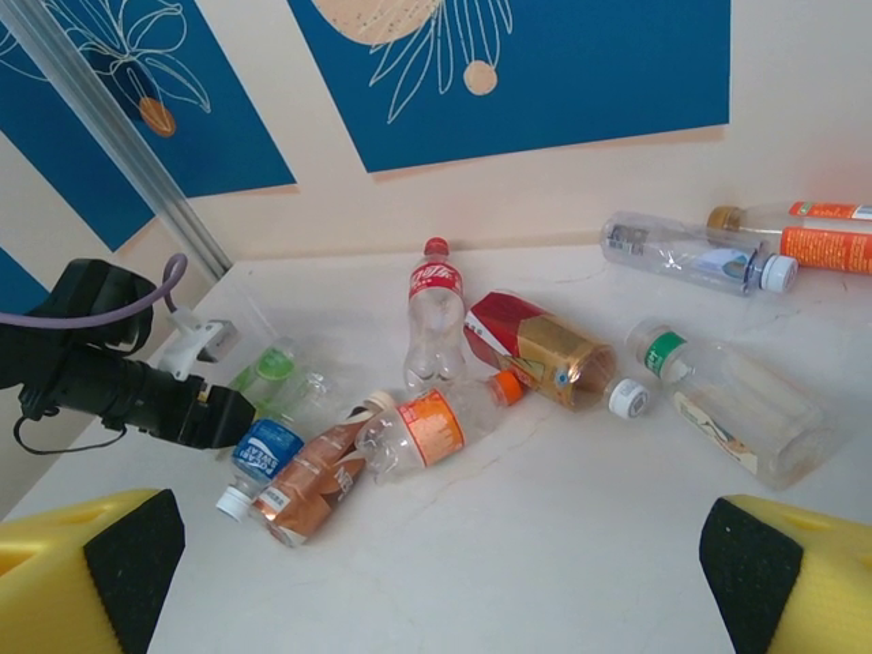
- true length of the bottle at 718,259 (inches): 7.2
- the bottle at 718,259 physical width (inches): 2.1
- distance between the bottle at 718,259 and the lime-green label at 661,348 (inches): 5.3
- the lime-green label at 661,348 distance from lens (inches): 17.3
